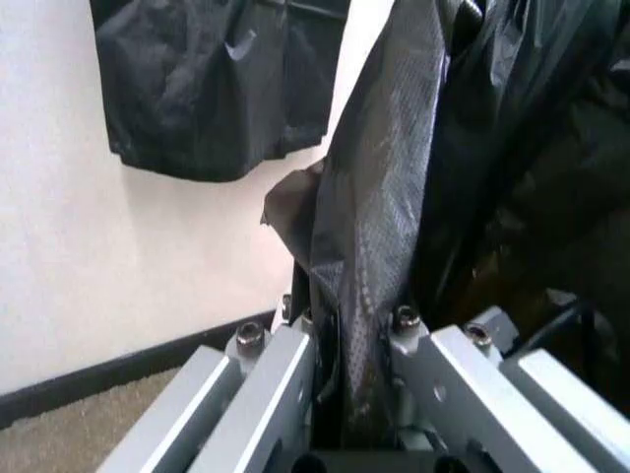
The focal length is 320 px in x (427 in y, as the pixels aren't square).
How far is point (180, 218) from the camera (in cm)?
45.6
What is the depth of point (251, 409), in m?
0.067
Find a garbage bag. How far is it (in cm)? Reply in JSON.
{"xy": [218, 86], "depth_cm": 29.7}
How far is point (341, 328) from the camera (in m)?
0.096
